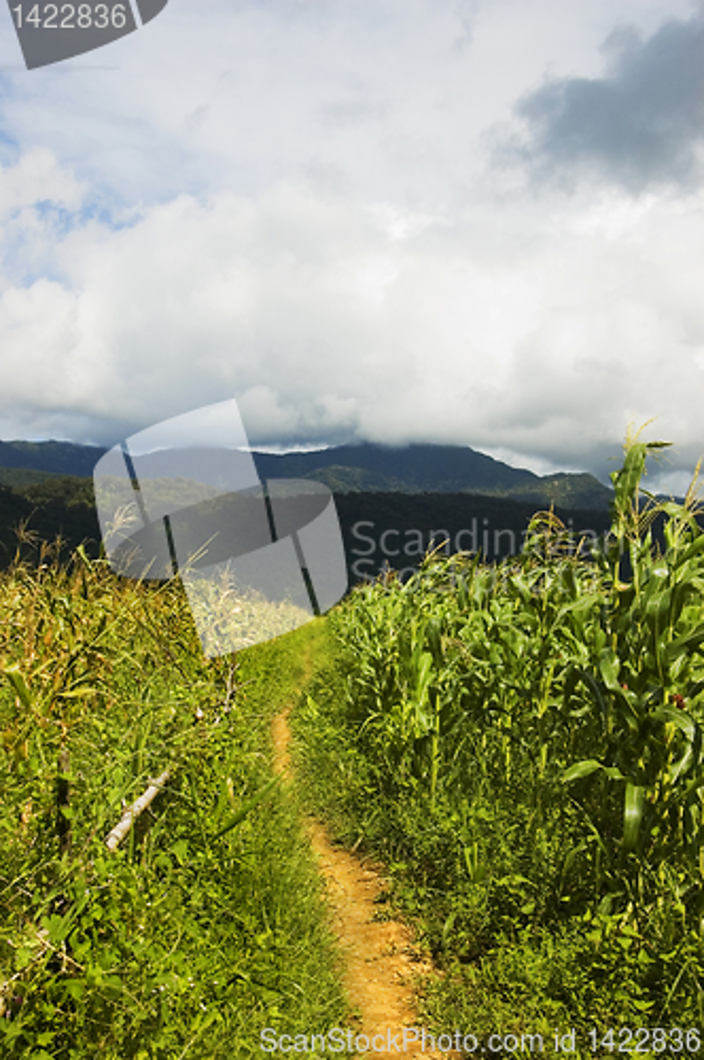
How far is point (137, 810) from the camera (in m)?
2.943
